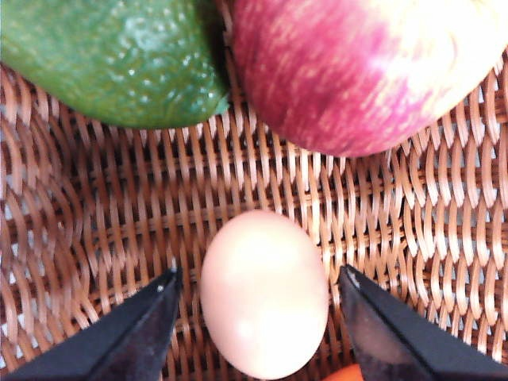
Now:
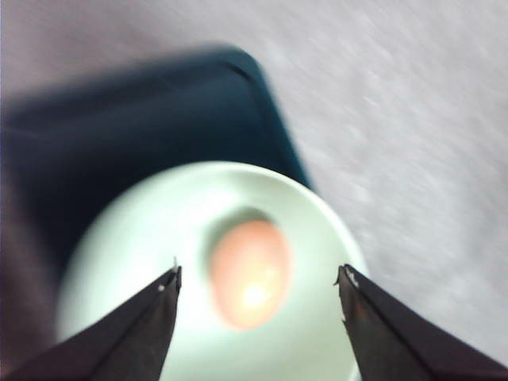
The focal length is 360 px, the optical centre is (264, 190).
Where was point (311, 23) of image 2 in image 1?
out of view
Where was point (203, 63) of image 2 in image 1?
out of view
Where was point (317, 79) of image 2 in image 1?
out of view
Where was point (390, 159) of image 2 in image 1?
out of view
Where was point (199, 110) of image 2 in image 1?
out of view
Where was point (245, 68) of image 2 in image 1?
out of view
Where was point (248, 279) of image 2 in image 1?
out of view
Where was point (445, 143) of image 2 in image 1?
out of view
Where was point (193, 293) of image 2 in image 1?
out of view
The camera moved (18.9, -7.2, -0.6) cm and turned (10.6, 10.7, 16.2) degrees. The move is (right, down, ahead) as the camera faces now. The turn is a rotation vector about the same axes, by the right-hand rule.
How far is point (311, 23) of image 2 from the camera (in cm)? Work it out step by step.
Same point in image 1: out of view, so can't triangulate
Depth by eye ≈ 26.8 cm
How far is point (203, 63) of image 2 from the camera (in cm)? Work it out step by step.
Same point in image 1: out of view, so can't triangulate
Depth by eye ≈ 23.3 cm
